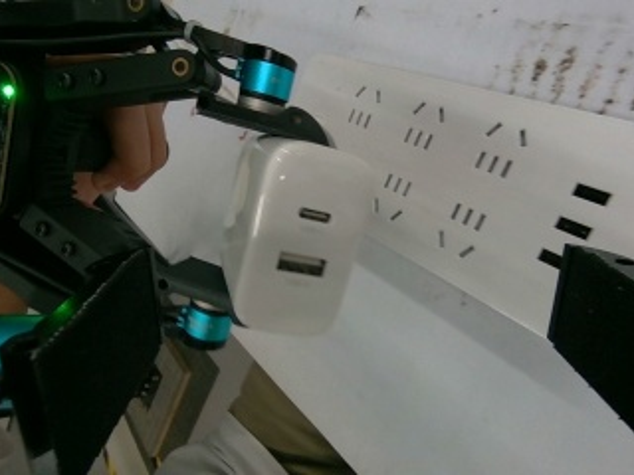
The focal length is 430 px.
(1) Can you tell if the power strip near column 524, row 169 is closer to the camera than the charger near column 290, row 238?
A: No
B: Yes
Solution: A
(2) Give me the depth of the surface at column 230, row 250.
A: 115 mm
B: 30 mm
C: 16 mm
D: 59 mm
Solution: A
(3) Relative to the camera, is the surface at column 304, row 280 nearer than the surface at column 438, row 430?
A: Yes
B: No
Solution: A
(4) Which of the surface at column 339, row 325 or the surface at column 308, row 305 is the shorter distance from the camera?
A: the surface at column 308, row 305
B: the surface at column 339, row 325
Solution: A
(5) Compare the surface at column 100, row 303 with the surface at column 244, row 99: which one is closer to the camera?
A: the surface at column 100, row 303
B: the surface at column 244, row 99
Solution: A
